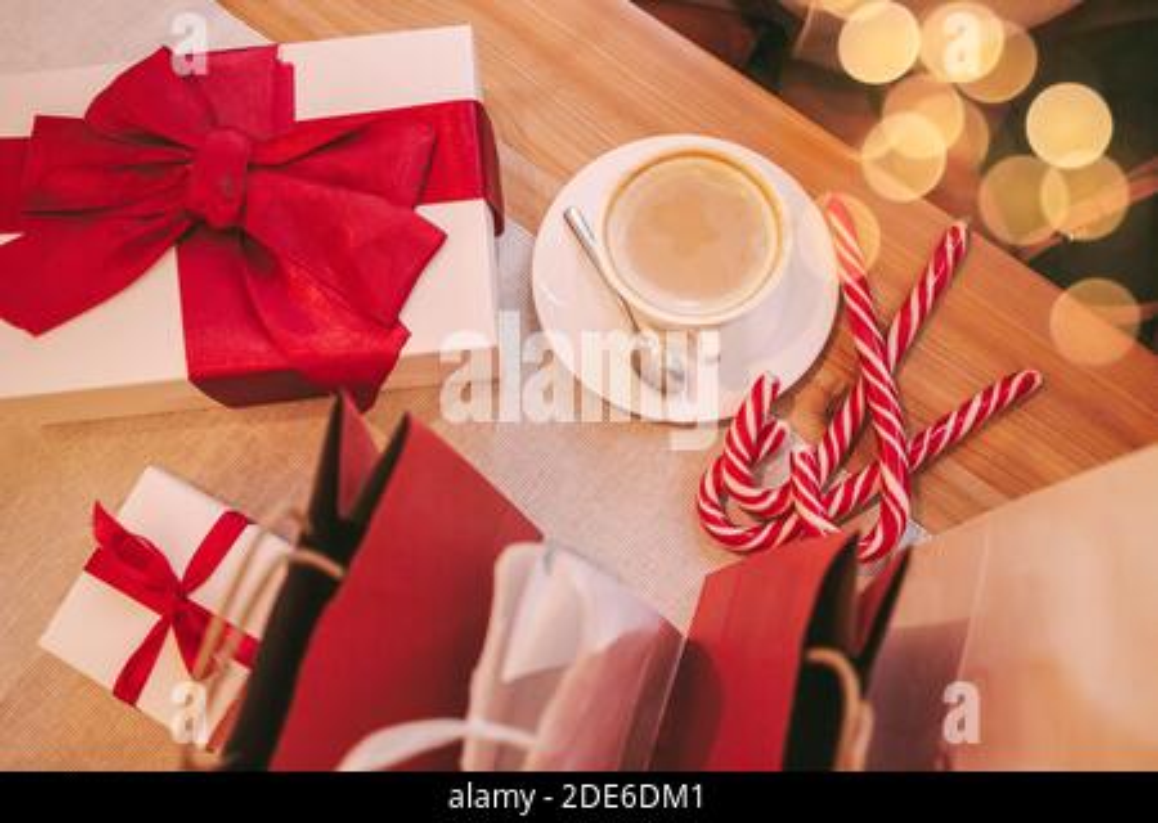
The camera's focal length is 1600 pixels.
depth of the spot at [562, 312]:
78 cm
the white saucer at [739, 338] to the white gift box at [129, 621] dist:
32 cm
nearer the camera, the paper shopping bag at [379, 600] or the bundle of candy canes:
the paper shopping bag
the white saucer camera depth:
78 cm
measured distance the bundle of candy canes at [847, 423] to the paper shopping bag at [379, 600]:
28 cm
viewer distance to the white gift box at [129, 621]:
76 cm
